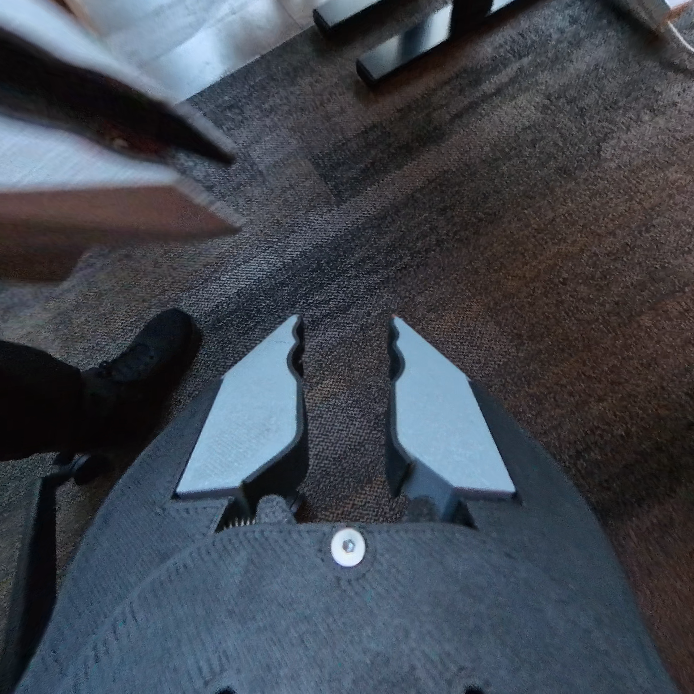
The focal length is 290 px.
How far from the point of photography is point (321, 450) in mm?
530

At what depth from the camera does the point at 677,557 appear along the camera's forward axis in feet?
1.465

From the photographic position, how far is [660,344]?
50.8 centimetres

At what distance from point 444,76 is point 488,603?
0.913 metres

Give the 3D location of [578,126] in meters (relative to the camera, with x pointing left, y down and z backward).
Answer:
(-0.479, -0.456, -0.602)

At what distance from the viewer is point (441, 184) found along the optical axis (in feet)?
1.994

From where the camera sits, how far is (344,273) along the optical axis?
0.593 m

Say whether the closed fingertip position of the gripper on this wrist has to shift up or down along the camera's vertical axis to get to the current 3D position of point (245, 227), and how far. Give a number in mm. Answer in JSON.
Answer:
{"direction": "up", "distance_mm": 247}

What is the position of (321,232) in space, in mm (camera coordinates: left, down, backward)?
(55, -242, -615)

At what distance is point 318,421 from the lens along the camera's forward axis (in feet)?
1.773

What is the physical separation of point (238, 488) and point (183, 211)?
0.077 m

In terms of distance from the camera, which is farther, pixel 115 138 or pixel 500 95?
pixel 500 95

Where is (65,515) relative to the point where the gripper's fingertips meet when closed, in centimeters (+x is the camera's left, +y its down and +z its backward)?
(53.5, 33.4, -40.1)

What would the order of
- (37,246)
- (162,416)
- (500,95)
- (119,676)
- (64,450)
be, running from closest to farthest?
(119,676) < (37,246) < (64,450) < (162,416) < (500,95)

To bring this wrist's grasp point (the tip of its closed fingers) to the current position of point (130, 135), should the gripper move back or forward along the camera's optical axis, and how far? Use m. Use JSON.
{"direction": "back", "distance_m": 0.060}

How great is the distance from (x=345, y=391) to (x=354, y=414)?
0.045 metres

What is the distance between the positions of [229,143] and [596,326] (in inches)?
33.93

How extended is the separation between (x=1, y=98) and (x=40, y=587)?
0.668m

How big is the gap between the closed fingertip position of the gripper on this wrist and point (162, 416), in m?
0.574

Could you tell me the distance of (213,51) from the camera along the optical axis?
73.4cm

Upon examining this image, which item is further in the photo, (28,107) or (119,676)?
(28,107)

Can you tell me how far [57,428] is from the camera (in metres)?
0.426

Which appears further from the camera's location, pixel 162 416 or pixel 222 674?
pixel 162 416

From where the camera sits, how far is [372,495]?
506mm

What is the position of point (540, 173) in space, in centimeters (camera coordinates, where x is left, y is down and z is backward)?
(-39.2, -35.2, -59.1)

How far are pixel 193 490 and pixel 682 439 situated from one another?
72.6 centimetres

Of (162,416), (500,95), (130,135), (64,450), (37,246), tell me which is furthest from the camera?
(500,95)
